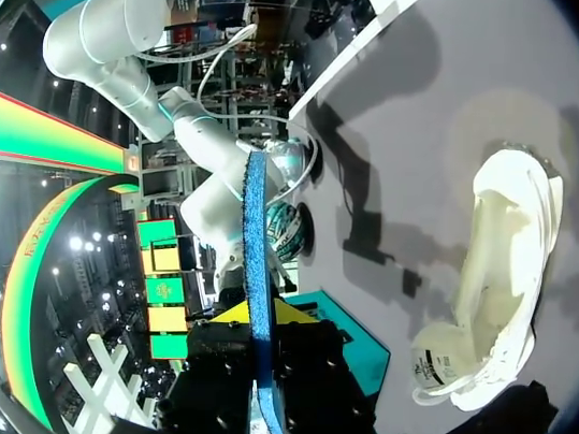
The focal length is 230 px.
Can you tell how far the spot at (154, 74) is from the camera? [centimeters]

Estimated at 175.7 centimeters.

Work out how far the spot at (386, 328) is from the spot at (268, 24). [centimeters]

~359.6 centimeters

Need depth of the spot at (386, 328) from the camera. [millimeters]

It's about 389 millimeters away.

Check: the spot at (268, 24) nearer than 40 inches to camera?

No.

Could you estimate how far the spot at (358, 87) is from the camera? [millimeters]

Roughly 404 millimeters from the viewpoint.

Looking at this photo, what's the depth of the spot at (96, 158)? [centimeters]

Roughly 375.9 centimeters.

